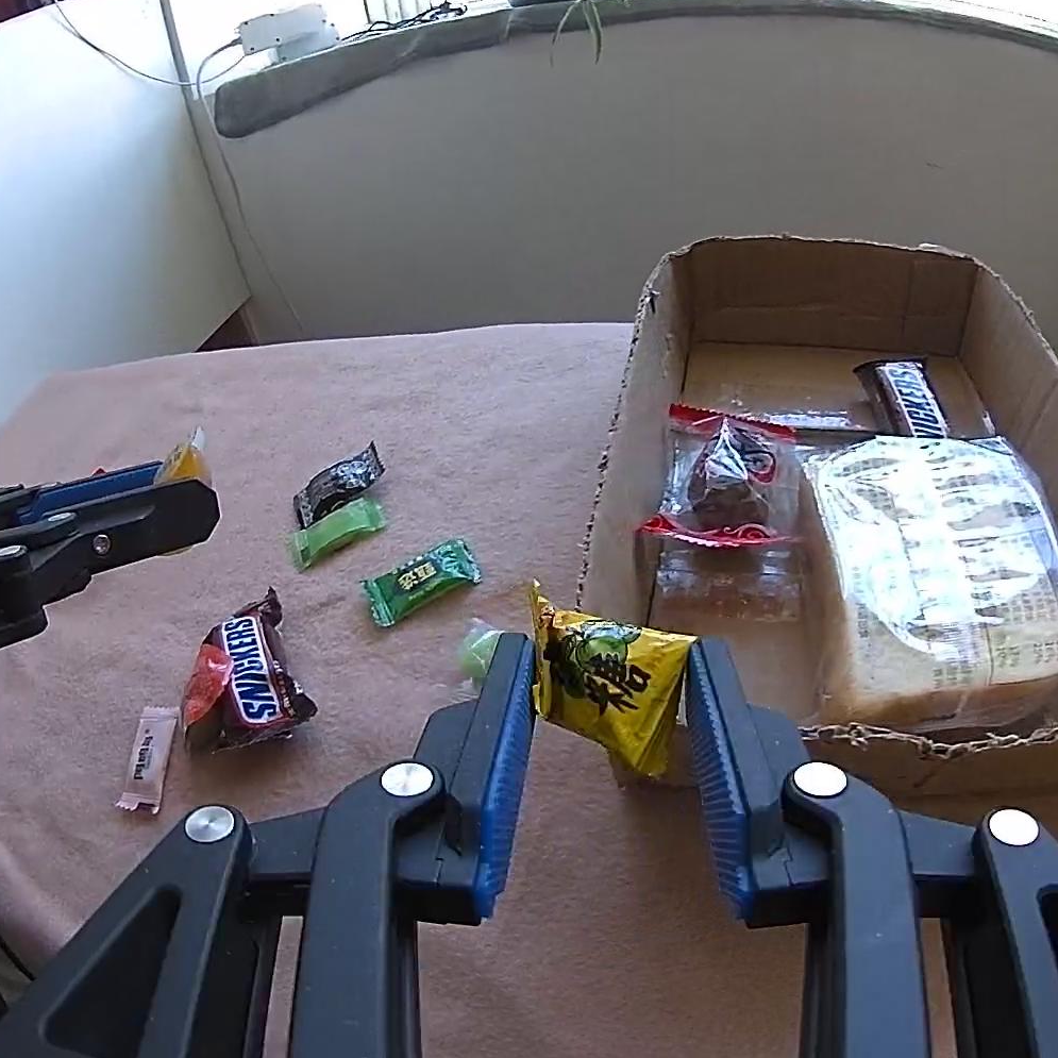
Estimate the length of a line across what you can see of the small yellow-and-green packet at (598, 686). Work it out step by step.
Physical size ≈ 2.3 cm
Opposite edges: (582, 736), (619, 622)
Size in the image = √((619 − 582)² + (736 − 622)²) = 120 px
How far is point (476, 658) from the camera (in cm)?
21.4
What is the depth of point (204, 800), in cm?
18.8
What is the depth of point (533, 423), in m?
0.324
